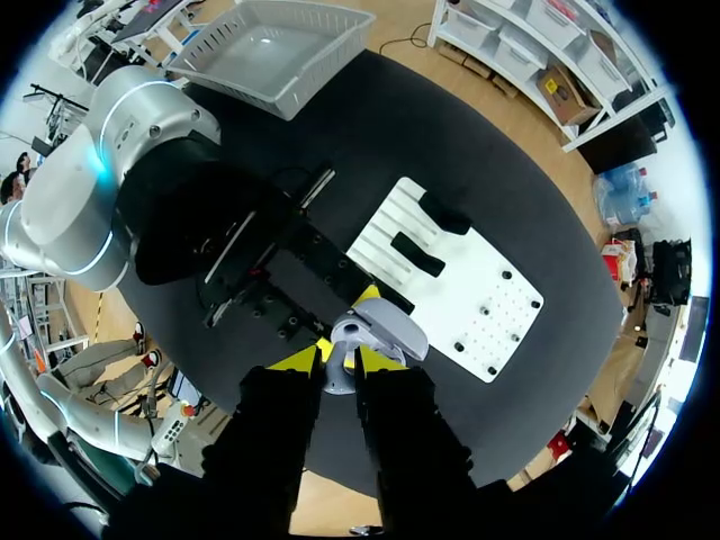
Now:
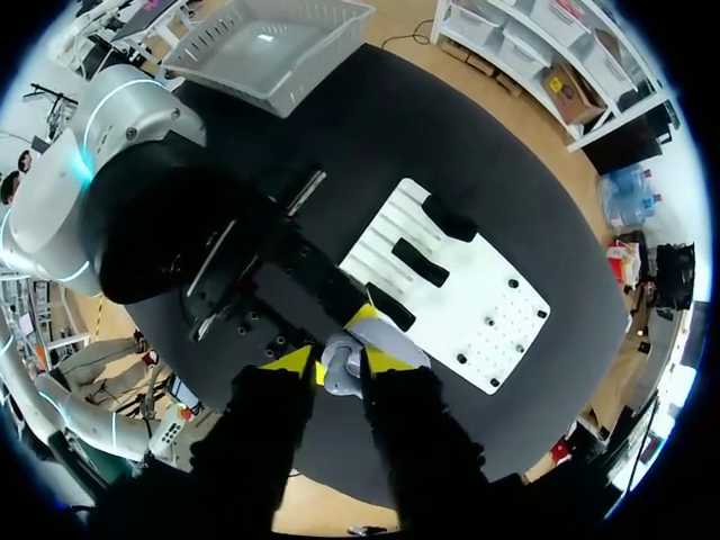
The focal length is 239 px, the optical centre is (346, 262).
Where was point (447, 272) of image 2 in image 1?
[443, 263]
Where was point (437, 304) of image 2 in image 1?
[434, 293]
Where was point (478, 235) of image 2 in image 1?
[472, 229]
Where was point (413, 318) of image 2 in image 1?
[412, 306]
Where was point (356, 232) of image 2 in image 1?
[357, 227]
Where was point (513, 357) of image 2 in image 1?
[509, 346]
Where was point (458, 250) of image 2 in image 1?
[453, 243]
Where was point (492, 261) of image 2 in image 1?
[485, 254]
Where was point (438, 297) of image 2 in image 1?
[435, 287]
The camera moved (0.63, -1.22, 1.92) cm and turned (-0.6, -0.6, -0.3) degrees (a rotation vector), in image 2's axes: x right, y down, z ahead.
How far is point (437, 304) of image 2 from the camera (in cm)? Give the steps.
Match in image 1: (434, 293)
Lens distortion: small
Corrected for the turn = (434, 293) rotated by (0.6, 0.6, 0.3) degrees = (437, 291)
Shift in y = 291 - 304 = -13 px
Pixels from centre = 291 - 262 = 29 px
Depth = (focal length × move down - pixels from centre × move ahead) / shift = (239 × (-1.22) - 29 × 1.92) / (-13) = (-291.58 - 55.68) / (-13) = -347.26 / (-13) = 26.7 cm
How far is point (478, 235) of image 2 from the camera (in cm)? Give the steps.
Match in image 1: (472, 229)
Lens distortion: too large to triangulate
Depth ≈ 26.4 cm
